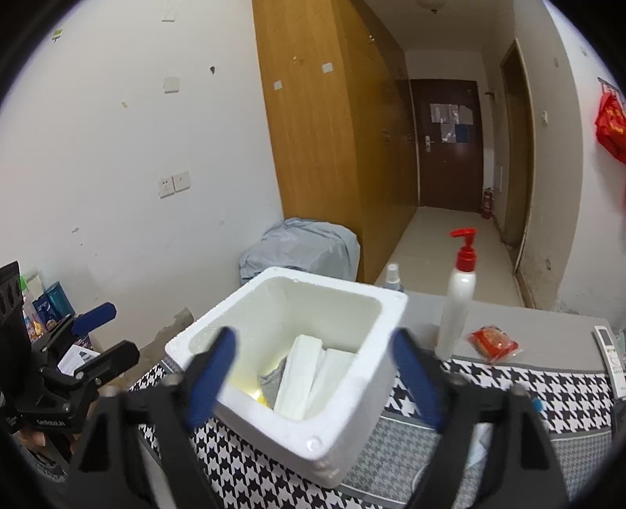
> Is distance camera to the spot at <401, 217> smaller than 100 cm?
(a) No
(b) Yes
(a)
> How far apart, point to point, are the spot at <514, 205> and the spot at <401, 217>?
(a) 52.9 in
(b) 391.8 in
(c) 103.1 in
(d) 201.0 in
(a)
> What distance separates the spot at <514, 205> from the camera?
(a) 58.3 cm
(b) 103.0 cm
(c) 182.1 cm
(c)
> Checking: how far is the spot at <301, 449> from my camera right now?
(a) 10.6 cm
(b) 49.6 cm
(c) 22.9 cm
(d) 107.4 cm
(a)
